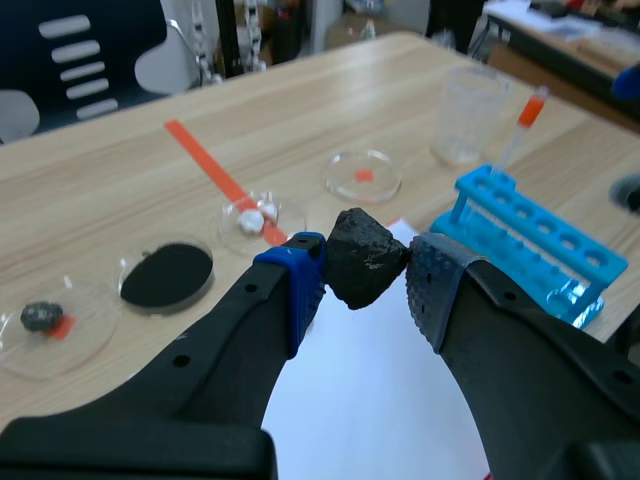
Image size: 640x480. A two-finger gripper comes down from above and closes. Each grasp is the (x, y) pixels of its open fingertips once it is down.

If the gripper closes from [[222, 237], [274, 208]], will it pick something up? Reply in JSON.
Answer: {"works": false, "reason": "blocked"}

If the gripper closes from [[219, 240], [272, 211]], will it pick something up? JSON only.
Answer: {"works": false, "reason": "blocked"}

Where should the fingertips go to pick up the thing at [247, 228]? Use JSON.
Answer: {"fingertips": [[238, 209], [274, 239]]}

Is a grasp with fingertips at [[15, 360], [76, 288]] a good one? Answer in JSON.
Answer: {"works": true}

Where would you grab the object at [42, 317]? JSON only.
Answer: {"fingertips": [[11, 321], [82, 323]]}

